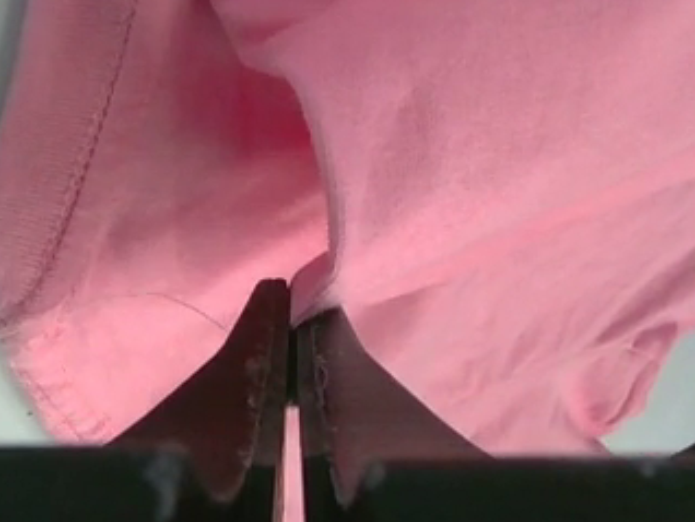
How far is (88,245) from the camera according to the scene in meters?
0.152

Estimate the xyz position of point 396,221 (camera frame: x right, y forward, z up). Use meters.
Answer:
(0.008, 0.141, 0.007)

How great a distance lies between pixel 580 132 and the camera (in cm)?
16.0

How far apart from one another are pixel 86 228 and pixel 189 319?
39 millimetres

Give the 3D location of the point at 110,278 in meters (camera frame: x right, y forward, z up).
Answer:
(-0.045, 0.160, -0.003)

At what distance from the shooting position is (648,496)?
0.116 ft

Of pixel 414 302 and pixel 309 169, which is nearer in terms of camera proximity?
pixel 309 169

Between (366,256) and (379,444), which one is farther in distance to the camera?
(366,256)

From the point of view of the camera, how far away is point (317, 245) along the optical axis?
18.6cm

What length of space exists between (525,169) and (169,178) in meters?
0.064

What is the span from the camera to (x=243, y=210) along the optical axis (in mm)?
169

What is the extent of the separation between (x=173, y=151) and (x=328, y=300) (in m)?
0.042

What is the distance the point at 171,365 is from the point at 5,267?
0.173 ft

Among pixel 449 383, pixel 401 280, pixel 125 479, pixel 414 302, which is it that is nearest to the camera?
pixel 125 479

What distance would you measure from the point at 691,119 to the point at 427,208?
0.246 feet

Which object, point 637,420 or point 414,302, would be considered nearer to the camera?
point 414,302

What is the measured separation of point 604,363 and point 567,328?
4.7 cm

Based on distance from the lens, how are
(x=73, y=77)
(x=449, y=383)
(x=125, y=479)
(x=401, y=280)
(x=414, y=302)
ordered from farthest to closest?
(x=449, y=383)
(x=414, y=302)
(x=401, y=280)
(x=73, y=77)
(x=125, y=479)

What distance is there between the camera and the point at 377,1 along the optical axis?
0.460ft

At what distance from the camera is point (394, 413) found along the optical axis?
0.090 metres

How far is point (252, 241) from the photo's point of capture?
175 millimetres

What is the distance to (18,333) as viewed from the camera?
15.4 centimetres

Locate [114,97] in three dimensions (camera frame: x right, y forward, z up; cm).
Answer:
(-3.8, 13.6, 2.7)
